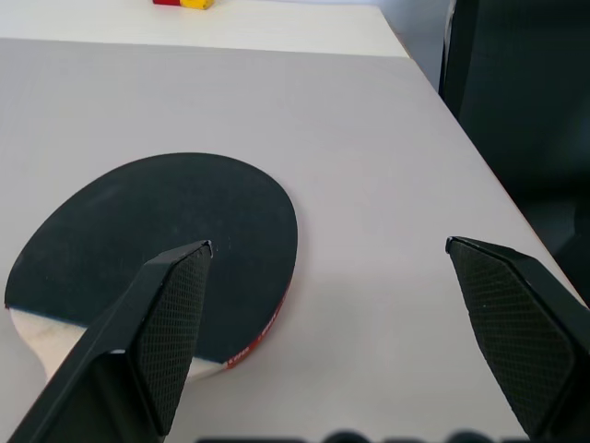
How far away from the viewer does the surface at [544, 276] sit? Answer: About 7.3 centimetres.
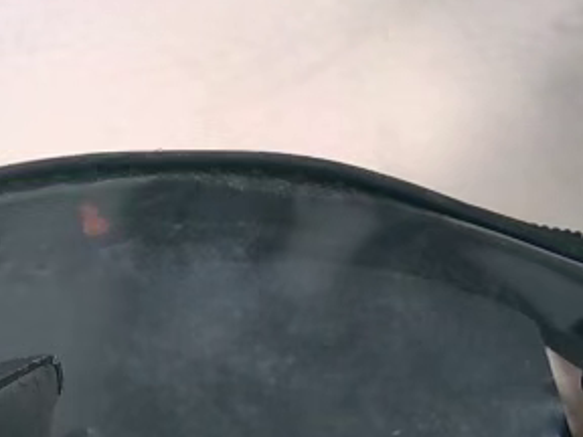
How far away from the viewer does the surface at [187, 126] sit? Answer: About 16.8 centimetres.
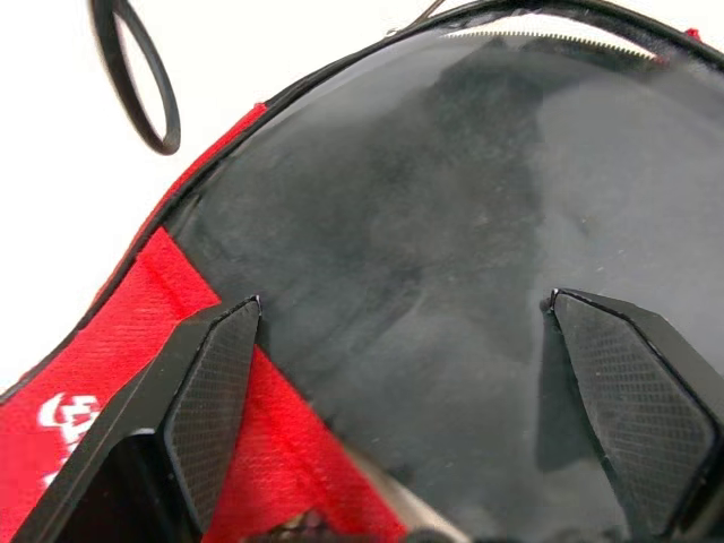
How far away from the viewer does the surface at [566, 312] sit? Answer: About 9.6 centimetres.
